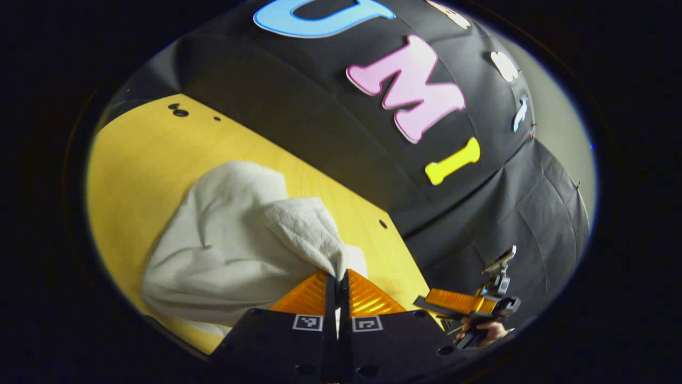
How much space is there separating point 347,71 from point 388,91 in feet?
0.38

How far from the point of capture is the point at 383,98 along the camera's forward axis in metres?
0.35

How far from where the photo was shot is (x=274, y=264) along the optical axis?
136mm

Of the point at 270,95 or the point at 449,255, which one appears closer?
the point at 270,95

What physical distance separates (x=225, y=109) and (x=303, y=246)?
487mm

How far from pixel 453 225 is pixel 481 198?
24.3 cm

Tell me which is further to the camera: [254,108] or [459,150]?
[459,150]

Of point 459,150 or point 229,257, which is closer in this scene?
point 229,257

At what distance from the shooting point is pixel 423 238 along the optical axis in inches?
29.51

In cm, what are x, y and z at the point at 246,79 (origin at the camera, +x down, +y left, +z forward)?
(-32.3, 23.3, 27.7)

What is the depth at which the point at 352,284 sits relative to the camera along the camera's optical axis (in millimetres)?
103

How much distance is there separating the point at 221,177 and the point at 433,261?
2.988ft

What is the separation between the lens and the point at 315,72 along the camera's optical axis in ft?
0.89

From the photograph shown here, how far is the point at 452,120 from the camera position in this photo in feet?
1.39

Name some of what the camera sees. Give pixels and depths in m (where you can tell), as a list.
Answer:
- white trousers [224, 251]: 0.130 m
- black cloth wall [330, 134]: 0.430 m
- yellow wooden table [138, 160]

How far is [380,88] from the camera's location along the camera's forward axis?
1.058 feet

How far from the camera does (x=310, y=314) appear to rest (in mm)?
70

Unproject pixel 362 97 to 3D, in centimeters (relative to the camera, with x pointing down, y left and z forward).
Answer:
(-26.5, -5.1, 34.3)
